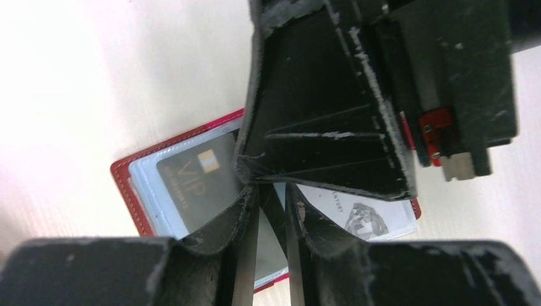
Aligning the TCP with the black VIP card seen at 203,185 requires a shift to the left.
